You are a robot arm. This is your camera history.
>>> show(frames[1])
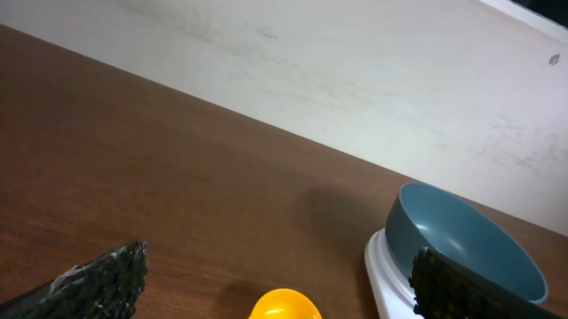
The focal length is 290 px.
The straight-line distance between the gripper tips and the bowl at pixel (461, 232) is 39.0 cm.
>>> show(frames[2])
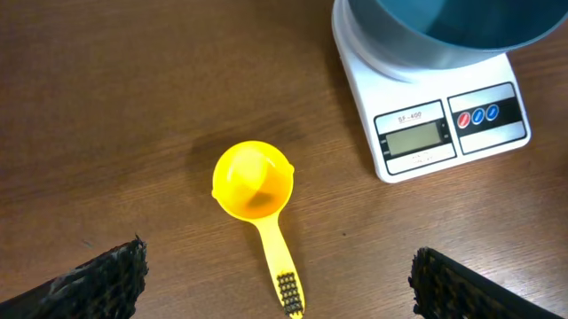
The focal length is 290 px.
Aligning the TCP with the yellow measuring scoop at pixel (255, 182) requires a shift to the left.
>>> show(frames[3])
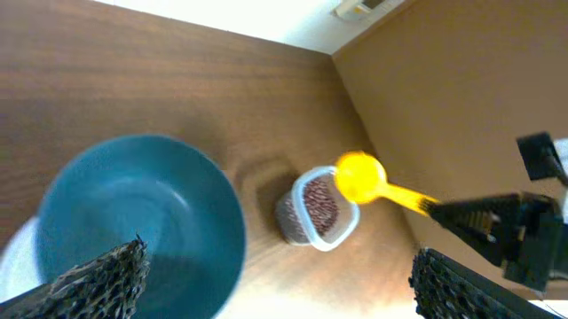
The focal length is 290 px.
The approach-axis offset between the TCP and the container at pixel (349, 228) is 32.3 cm.
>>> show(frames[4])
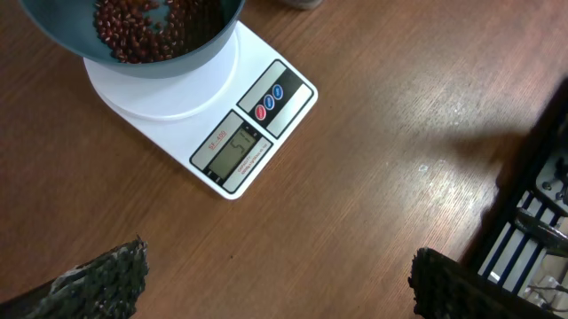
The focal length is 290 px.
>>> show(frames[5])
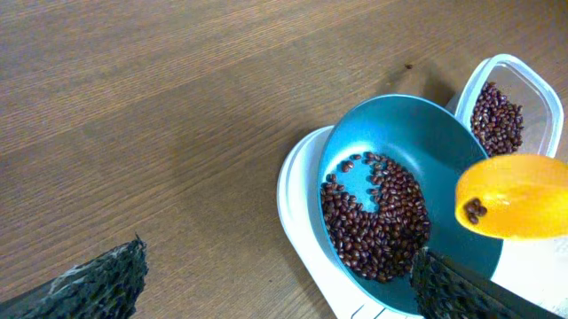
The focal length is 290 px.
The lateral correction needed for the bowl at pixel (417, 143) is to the right.
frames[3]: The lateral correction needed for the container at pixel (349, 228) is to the right.
